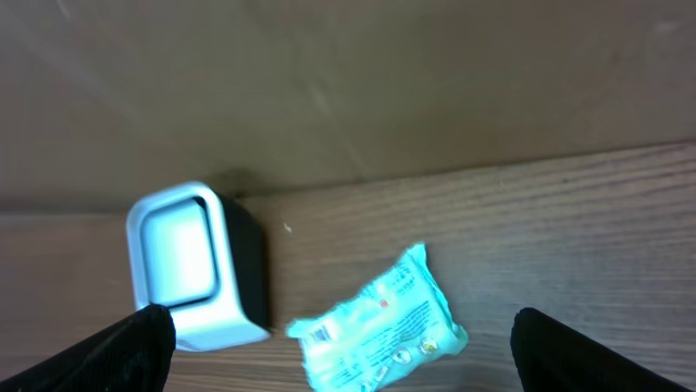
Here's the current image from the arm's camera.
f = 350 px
horizontal and vertical fingertip correction for the teal packet = right 3cm and down 12cm
remaining gripper advance to the teal packet = 11cm
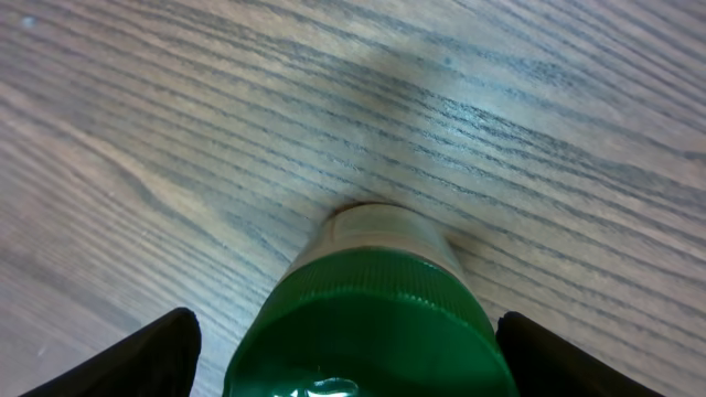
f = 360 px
horizontal and vertical fingertip correction for the green-lidded jar = right 0cm and up 2cm
